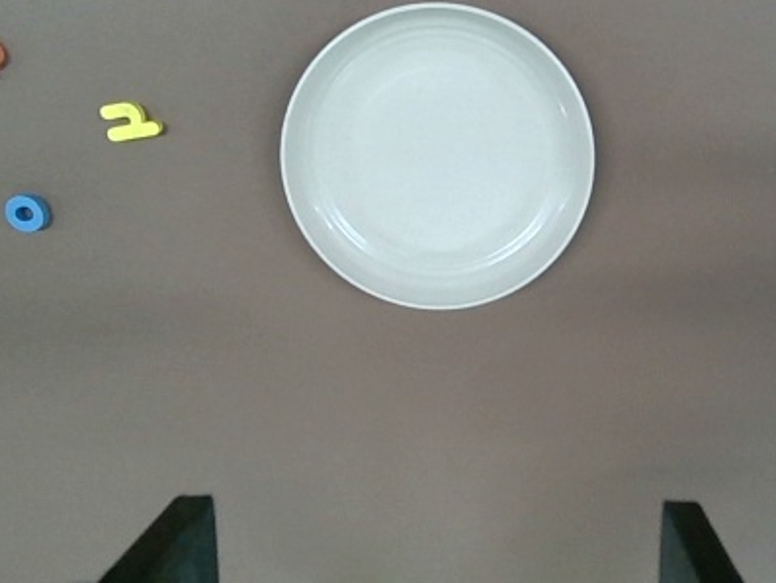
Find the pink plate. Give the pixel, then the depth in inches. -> not in view
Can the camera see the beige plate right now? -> yep
